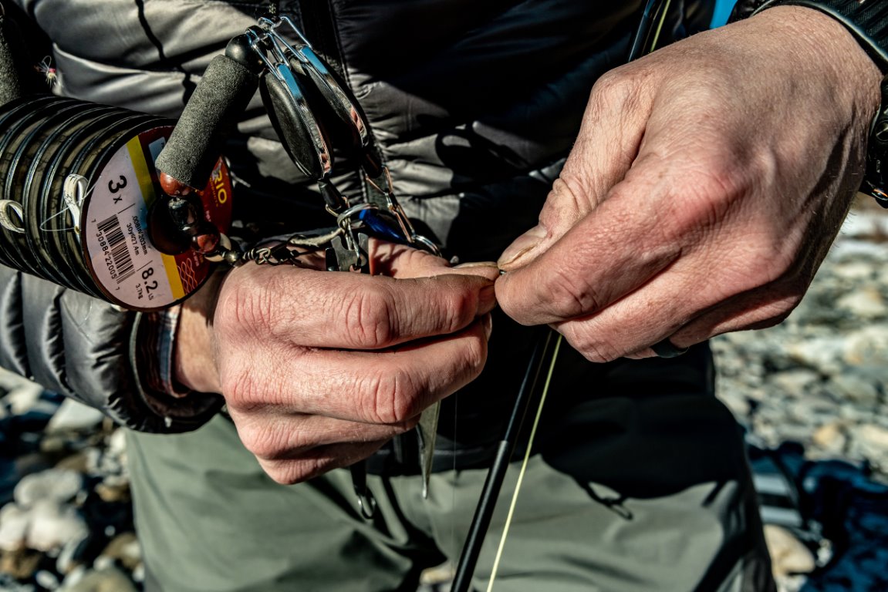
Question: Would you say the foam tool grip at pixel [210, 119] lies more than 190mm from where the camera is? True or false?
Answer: True

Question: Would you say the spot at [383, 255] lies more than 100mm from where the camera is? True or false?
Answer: True

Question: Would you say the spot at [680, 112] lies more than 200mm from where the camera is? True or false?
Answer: True

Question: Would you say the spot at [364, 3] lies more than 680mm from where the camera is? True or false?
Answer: False

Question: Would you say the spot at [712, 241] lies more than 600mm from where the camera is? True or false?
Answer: False

